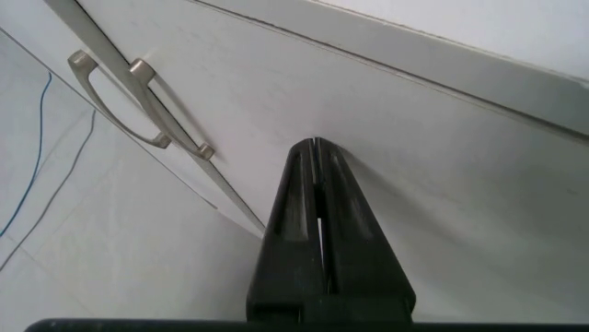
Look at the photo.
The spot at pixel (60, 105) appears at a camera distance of 1184 mm.
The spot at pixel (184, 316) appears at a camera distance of 787 mm.
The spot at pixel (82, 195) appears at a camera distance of 981 mm.
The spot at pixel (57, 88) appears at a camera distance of 1224 mm.
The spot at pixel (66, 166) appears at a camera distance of 1049 mm.
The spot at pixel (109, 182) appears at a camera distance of 979 mm.
